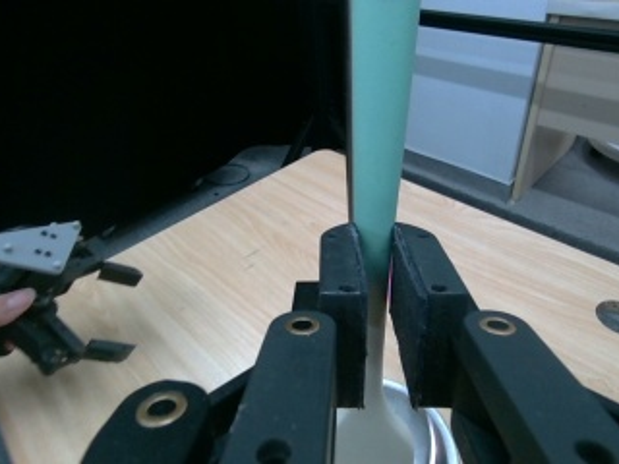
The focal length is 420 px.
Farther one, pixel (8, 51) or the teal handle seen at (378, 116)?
pixel (8, 51)
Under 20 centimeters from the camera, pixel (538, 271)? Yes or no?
No
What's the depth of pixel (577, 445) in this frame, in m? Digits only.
0.045
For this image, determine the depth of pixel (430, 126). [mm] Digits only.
1732
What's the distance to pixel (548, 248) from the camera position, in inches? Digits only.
20.9
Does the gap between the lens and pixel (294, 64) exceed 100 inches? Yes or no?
No
